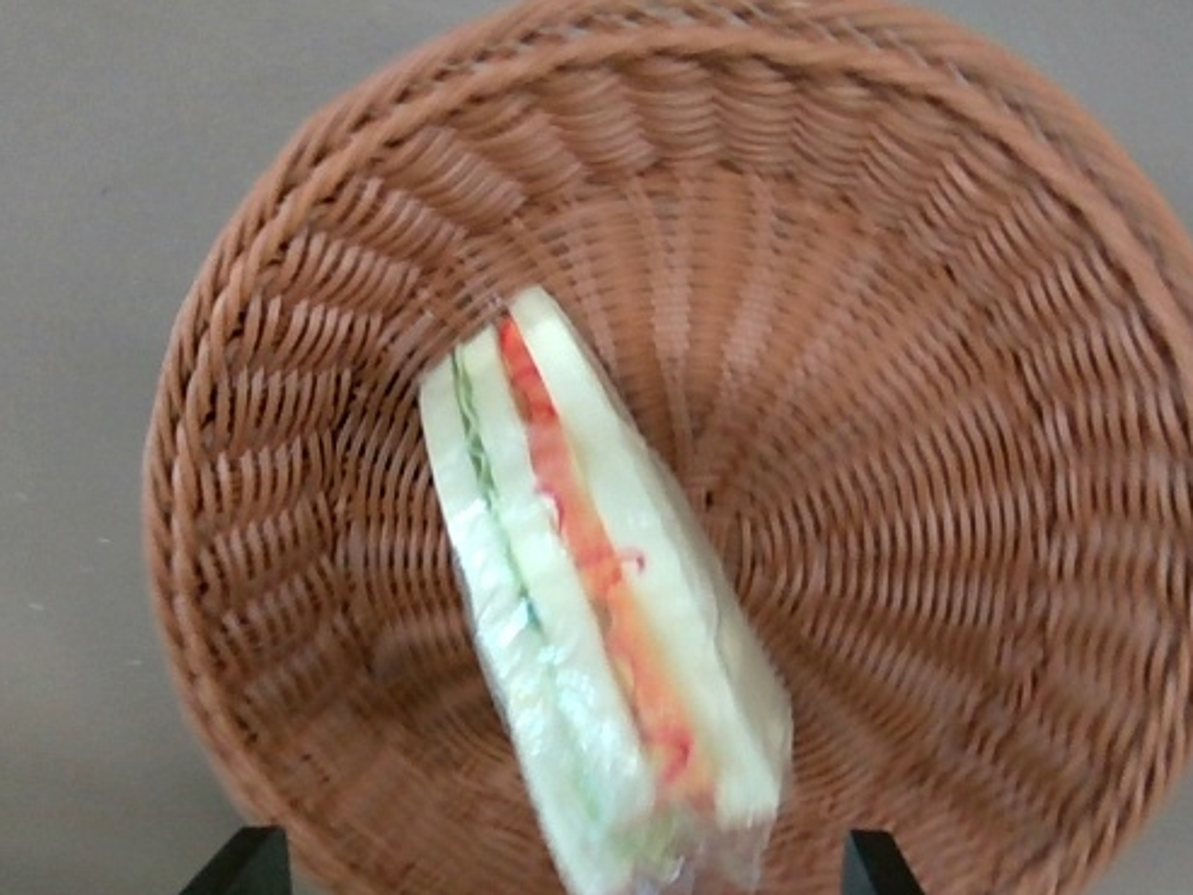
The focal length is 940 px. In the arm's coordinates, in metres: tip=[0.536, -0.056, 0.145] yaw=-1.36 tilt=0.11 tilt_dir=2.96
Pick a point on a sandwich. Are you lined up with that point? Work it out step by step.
Sandwich: at (591, 651)
Spot straight below the gripper: (589, 756)
Offset right in the picture ≈ 0.000 m
Offset up in the picture ≈ 0.016 m
Picture right, in the arm's axes = (cos(yaw), sin(yaw)) = (cos(-1.36), sin(-1.36)) = (0.209, -0.978)
Picture up, in the arm's axes = (-sin(yaw), cos(yaw)) = (0.978, 0.209)
Move = offset right * picture right + offset up * picture up = 0.000 * (0.209, -0.978) + 0.016 * (0.978, 0.209) = (0.016, 0.003) m
Target = tip + move = (0.536, -0.056) + (0.016, 0.003) = (0.552, -0.053) m
Length of the move = sqrt(0.016^2 + 0.003^2) = 0.016 m
Lined up (within 0.02 m)? 0.016 < 0.02, so yes
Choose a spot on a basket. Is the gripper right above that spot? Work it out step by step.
Basket: at (952, 434)
Spot straight below the gripper: (589, 756)
Offset right in the picture ≈ 0.099 m
Offset up in the picture ≈ 0.051 m
Picture right, in the arm's axes = (cos(yaw), sin(yaw)) = (cos(-1.36), sin(-1.36)) = (0.209, -0.978)
Picture up, in the arm's axes = (-sin(yaw), cos(yaw)) = (0.978, 0.209)
Move = offset right * picture right + offset up * picture up = 0.099 * (0.209, -0.978) + 0.051 * (0.978, 0.209) = (0.071, -0.086) m
Target = tip + move = (0.536, -0.056) + (0.071, -0.086) = (0.607, -0.142) m
Length of the move = sqrt(0.071^2 + (-0.086)^2) = 0.112 m
Lined up (within 0.02 m)? 0.112 >= 0.02, so no
